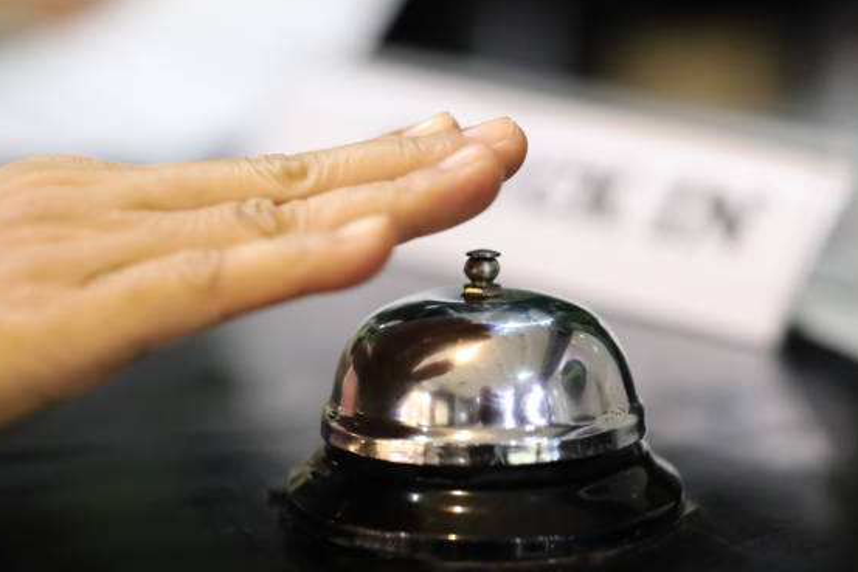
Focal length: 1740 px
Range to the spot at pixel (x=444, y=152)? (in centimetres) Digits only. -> 39.7
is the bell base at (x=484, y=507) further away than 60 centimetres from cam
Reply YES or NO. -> NO
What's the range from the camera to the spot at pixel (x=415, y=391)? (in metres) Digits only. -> 0.374
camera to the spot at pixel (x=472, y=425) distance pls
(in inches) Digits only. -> 14.4
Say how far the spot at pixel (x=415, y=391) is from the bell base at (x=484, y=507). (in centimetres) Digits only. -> 3.0
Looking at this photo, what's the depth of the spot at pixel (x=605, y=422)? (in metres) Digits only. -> 0.379
